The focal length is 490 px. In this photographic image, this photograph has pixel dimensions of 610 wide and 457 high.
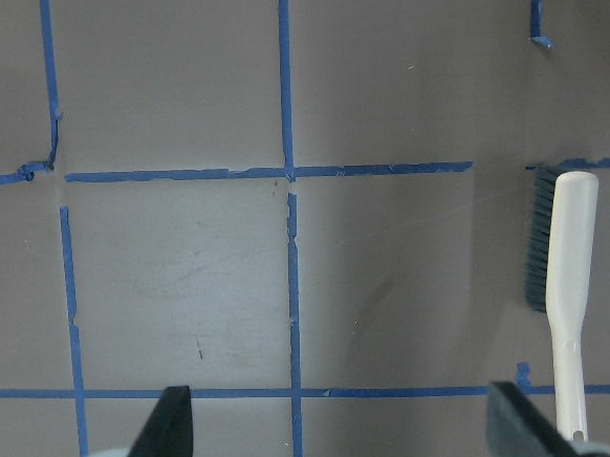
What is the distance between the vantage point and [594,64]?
47.4 centimetres

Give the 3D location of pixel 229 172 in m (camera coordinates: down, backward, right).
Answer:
(-0.058, -0.498, -0.078)

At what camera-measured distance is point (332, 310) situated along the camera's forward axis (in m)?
0.52

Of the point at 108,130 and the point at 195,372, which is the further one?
the point at 195,372

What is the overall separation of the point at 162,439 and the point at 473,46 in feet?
1.54

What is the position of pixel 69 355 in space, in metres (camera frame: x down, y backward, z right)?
(0.139, -0.530, -0.257)

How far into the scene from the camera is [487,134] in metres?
0.49

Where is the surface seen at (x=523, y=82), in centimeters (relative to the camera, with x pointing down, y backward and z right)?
(-14.4, -47.8, 21.4)

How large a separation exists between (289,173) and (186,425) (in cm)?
37.4

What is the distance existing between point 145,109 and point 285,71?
0.484 feet

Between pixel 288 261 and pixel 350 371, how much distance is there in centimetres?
13.7

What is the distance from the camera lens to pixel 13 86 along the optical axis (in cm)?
49.1

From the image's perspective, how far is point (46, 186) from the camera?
50.4 centimetres

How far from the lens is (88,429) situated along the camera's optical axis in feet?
1.77

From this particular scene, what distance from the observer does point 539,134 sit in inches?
19.09

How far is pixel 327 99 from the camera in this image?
1.592ft

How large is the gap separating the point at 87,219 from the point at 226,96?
0.20 metres

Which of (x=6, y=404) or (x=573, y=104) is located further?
(x=6, y=404)

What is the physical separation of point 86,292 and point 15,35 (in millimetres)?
274

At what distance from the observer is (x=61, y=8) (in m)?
0.48
